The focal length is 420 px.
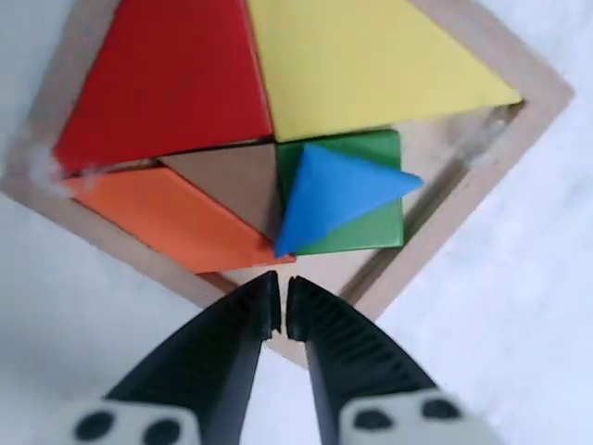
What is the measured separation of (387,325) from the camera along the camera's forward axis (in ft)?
0.52

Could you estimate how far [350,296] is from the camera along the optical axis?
152mm

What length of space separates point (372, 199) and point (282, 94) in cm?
4.0

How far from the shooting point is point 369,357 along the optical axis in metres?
0.09

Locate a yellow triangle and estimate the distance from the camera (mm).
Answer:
(371,56), 114 mm

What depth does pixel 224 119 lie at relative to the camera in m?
0.12

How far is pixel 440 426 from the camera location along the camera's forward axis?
0.07 m

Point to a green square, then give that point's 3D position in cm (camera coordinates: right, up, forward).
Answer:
(380, 232), at (2.8, -0.5, 13.2)

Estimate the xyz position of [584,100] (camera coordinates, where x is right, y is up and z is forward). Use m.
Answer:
(0.090, 0.035, 0.129)

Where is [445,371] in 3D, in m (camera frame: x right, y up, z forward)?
(0.060, -0.061, 0.166)

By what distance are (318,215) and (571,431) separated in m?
0.15

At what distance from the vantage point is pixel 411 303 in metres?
0.15

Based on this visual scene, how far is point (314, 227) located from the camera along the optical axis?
0.415 feet

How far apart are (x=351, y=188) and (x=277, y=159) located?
2.3 centimetres

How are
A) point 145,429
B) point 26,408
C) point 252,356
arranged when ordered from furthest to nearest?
point 26,408 → point 252,356 → point 145,429

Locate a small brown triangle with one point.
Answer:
(232,176)

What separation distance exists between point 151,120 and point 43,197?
45 mm

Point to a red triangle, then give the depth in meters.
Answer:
(171, 79), 0.119 meters

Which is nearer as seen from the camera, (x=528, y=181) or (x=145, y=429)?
(x=145, y=429)

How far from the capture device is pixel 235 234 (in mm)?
133

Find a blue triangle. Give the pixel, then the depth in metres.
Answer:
(338, 190), 0.122 metres

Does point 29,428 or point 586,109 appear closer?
point 586,109
